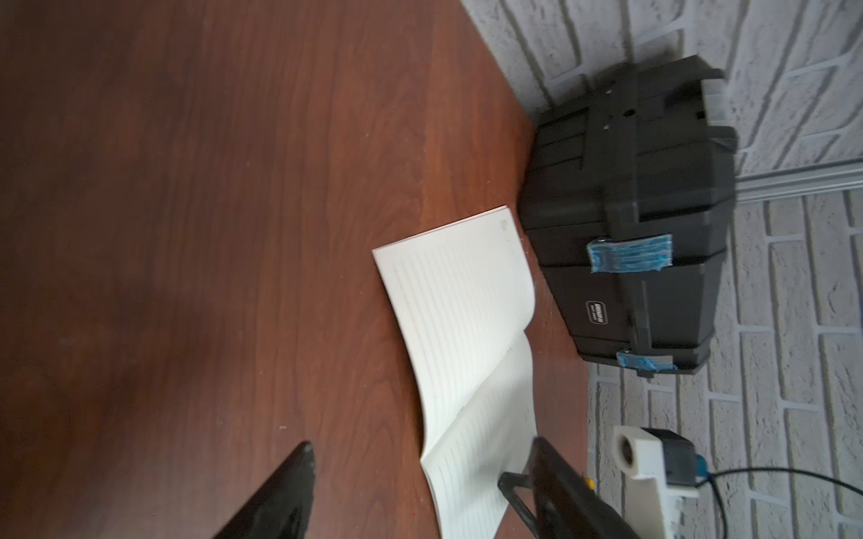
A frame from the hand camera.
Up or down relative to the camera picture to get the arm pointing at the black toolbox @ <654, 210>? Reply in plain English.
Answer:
Should be up.
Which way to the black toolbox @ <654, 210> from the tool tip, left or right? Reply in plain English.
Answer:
Right, that's it.
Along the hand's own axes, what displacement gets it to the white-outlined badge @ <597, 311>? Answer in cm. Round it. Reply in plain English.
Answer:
The gripper should go 24 centimetres to the right, 14 centimetres down and 29 centimetres forward.
